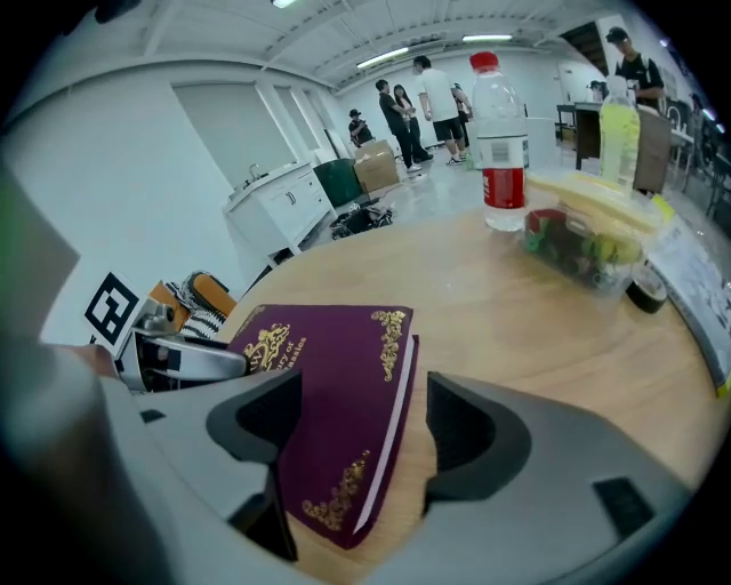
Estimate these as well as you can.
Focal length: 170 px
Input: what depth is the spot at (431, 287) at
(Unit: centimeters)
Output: 19.0 centimeters.
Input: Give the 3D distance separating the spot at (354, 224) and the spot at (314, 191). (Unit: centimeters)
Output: 82.5 centimeters.
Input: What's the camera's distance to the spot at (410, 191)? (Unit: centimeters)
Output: 181.0 centimeters.
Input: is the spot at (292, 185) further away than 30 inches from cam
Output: Yes.
